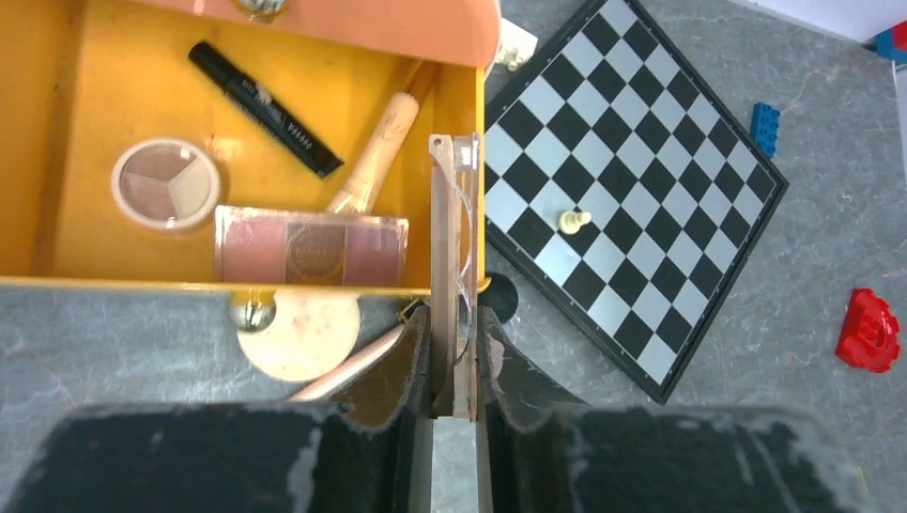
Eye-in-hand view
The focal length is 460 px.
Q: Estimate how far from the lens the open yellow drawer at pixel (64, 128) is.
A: Maybe 24 centimeters.
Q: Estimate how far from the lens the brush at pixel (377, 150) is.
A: Maybe 28 centimeters.
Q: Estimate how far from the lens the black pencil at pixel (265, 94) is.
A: Maybe 26 centimeters.
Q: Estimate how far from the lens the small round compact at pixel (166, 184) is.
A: Maybe 24 centimeters.
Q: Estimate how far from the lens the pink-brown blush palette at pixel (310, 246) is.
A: Maybe 26 centimeters.
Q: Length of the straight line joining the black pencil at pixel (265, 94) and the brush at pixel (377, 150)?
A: About 7 centimeters.
